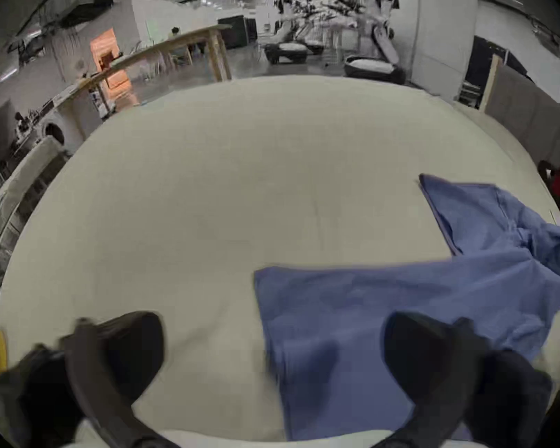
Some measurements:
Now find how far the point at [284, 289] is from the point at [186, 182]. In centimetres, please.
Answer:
About 22.6 centimeters.
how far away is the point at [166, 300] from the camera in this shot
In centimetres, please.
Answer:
About 17.7 centimeters.
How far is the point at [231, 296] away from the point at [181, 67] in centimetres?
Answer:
About 639.3 centimeters.
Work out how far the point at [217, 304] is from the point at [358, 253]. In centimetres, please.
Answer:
About 15.3 centimeters.
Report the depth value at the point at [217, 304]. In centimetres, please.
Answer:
About 17.6 centimeters.
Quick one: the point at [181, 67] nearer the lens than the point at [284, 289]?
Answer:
No.
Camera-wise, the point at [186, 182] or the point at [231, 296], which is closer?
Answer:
The point at [231, 296].
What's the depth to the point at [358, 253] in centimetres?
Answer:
About 19.9 centimeters.
